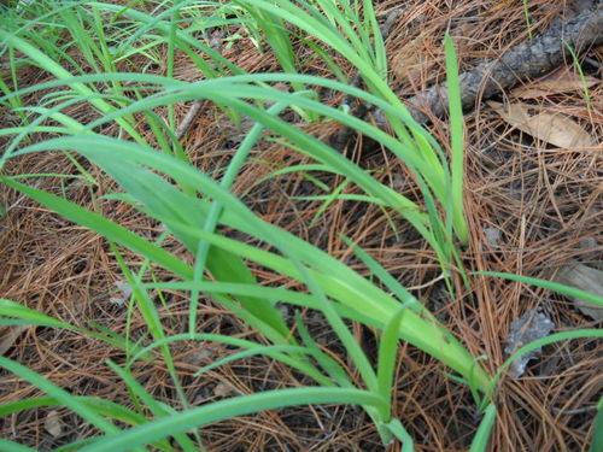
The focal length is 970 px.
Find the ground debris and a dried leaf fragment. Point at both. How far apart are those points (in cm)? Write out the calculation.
Ground debris: pixel (526, 335), depth: about 68.0 cm
Dried leaf fragment: pixel (544, 125), depth: about 78.2 cm
Offset in the image plane: about 16.2 cm
Depth offset = 78.2 - 68.0 = 10.2 cm
Distance = sqrt(offset in the image plane^2 + depth offset^2) = sqrt(16.2^2 + 10.2^2) = 19.1 cm
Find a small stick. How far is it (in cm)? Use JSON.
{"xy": [188, 119], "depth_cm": 90.1}
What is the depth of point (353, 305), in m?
0.614
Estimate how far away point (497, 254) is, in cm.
72.4
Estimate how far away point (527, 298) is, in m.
0.698
